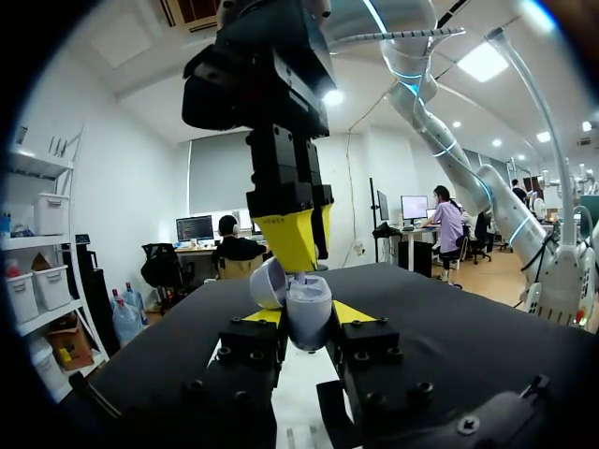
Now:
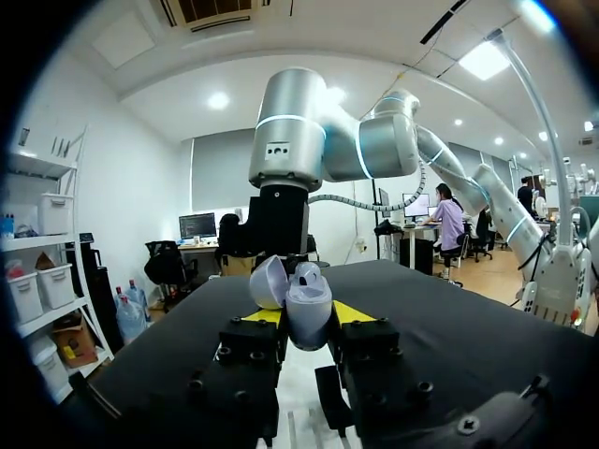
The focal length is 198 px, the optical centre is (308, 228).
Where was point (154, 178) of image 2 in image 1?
[152, 180]
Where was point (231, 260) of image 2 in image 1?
[228, 263]
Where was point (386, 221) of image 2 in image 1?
[384, 223]
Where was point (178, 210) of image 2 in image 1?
[175, 213]
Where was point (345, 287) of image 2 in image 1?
[345, 289]
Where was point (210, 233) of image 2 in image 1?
[207, 236]
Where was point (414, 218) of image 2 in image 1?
[412, 221]
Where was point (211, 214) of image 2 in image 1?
[209, 217]
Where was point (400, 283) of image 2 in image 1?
[399, 285]
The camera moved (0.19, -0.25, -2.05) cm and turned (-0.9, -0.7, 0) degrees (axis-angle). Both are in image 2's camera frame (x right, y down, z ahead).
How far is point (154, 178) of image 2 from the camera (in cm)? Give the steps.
Same point in image 1: (152, 180)
Lens distortion: too large to triangulate
Estimated depth ≈ 207.1 cm
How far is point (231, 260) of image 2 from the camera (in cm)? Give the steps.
Same point in image 1: (228, 263)
Lens distortion: small
With the camera's turn undone = (228, 263) rotated by (0.9, 0.7, 0) degrees = (231, 260)
Shift in x = 231 - 231 = 0 px, too small to triangulate
Estimated depth ≈ 159.8 cm
